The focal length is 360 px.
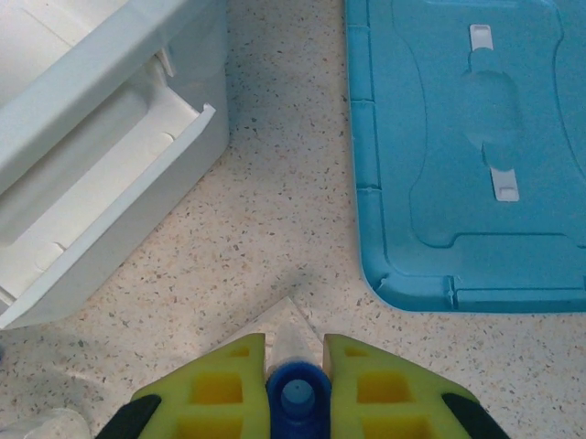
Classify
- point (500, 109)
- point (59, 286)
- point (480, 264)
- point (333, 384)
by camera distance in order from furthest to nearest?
1. point (500, 109)
2. point (480, 264)
3. point (59, 286)
4. point (333, 384)

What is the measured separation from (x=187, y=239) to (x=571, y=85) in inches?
13.73

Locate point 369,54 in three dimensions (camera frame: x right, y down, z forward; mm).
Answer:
(65, -146, 307)

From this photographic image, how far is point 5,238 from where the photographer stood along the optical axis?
116mm

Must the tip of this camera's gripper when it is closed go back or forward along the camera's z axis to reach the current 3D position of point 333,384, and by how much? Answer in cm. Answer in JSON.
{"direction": "back", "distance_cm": 2.6}

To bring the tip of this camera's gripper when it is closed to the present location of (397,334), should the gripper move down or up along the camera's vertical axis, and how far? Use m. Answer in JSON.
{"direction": "down", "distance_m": 0.044}

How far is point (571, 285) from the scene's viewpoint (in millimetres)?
264

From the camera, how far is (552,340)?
0.847ft

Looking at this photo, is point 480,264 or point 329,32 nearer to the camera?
point 480,264

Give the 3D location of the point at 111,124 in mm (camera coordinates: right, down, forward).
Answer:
(-62, -34, 121)

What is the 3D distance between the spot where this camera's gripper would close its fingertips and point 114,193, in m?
0.087

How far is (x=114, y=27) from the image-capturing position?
0.105m

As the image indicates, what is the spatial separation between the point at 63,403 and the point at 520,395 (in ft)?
1.017

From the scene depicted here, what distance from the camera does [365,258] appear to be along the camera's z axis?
0.264m

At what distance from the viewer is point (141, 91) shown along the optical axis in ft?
0.407

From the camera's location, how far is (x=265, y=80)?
0.299 m

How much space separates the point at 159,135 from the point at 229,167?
0.479 ft

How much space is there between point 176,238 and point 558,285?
285 millimetres

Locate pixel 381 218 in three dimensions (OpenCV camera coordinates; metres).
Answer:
(0.066, -0.004, 0.272)

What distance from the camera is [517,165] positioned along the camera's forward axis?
286mm

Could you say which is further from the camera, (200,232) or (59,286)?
(200,232)

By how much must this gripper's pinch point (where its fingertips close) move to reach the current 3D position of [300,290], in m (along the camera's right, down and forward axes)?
(0.003, 0.014, 0.166)

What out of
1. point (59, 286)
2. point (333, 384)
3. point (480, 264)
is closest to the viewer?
point (333, 384)

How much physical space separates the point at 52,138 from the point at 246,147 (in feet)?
0.618

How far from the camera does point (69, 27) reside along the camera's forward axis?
298 mm

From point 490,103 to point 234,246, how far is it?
0.242m

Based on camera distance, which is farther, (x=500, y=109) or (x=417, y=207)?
(x=500, y=109)
